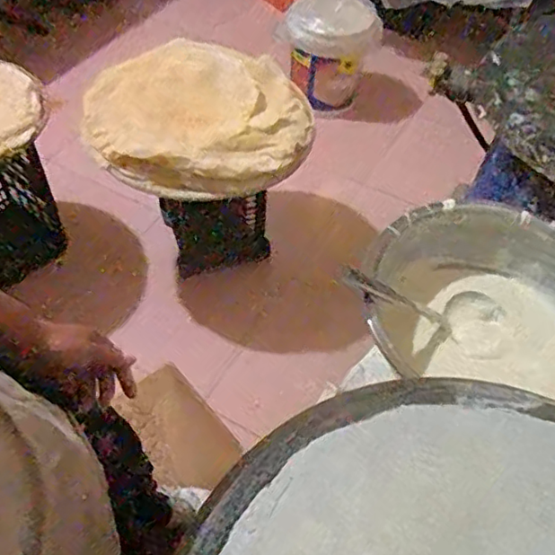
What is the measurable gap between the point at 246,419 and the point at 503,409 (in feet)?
3.24

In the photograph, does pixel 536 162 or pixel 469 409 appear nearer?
pixel 469 409

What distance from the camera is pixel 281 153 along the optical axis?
4.604ft

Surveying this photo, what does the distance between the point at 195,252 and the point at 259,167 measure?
0.55 meters

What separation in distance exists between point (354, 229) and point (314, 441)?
1.49 metres

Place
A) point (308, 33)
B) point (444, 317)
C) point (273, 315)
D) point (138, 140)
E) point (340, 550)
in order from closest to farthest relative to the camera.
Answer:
point (340, 550) → point (444, 317) → point (138, 140) → point (273, 315) → point (308, 33)

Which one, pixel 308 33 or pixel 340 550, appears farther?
pixel 308 33

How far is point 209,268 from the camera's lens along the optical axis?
183.2cm

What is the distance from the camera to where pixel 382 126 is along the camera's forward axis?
2.42m

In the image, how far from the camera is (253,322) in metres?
1.75

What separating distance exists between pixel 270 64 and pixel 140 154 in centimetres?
45.0

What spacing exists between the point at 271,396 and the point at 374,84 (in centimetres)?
131.6

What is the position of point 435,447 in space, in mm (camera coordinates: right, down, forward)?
(151, 163, 562)

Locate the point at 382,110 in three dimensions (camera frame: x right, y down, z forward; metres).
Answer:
(0.407, -0.651, 2.289)

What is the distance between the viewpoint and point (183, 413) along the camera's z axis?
147.1cm

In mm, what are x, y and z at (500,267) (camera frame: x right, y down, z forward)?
(397, -18, 1046)

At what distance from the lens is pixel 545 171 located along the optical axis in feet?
3.33

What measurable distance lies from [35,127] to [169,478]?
876 mm

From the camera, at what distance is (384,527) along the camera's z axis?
0.51 meters

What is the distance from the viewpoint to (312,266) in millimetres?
1874

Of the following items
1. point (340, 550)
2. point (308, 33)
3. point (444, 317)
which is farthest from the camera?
point (308, 33)

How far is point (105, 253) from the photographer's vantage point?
1.71 metres
